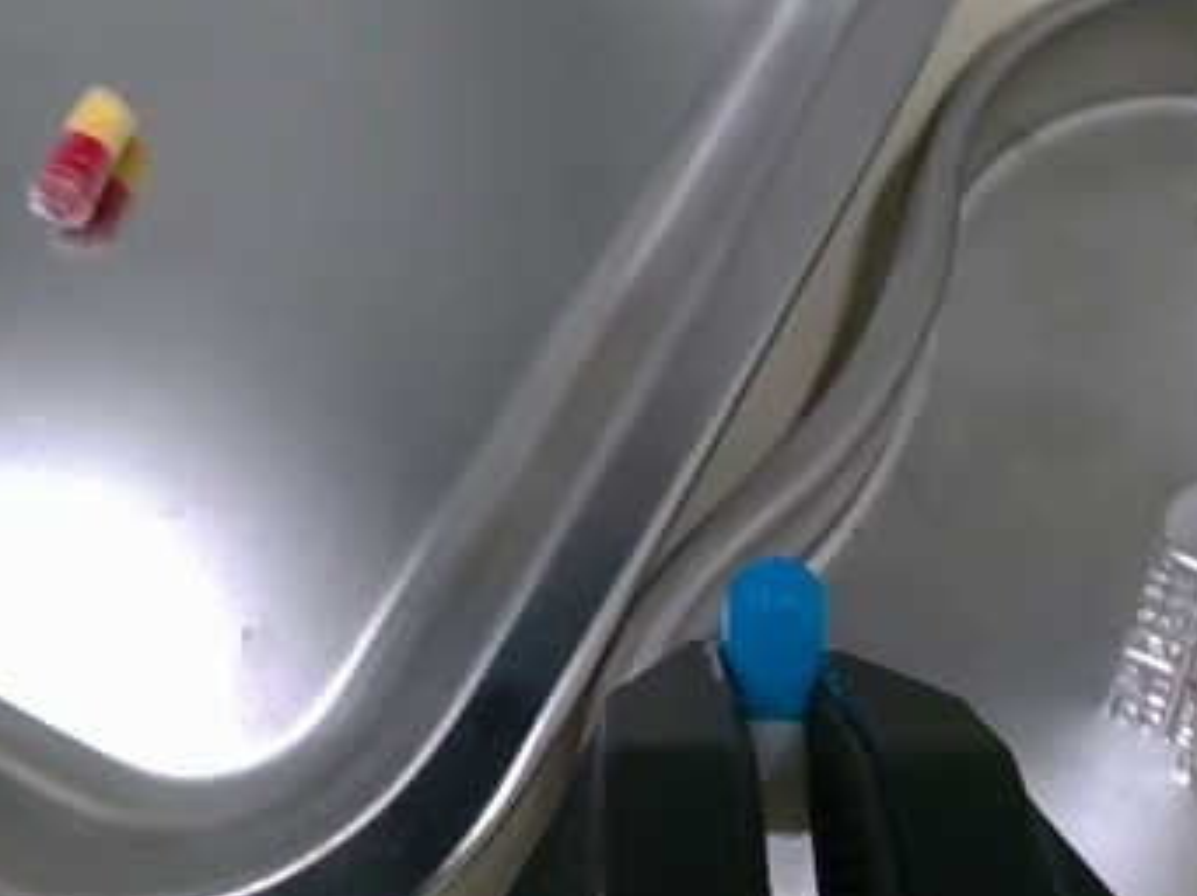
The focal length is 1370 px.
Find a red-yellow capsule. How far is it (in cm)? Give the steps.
Location: (75, 180)
Edges: (51, 222), (114, 97)
Span in the image = sqrt((114 - 51)**2 + (222 - 97)**2) = 140 px
Real span ~ 1.9 cm
Distance = focal length * real span / span in the image = 1370 * 1.9 / 140 = 18.6 cm
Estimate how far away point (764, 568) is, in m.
0.101
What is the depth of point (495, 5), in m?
0.201
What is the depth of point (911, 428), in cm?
17.1
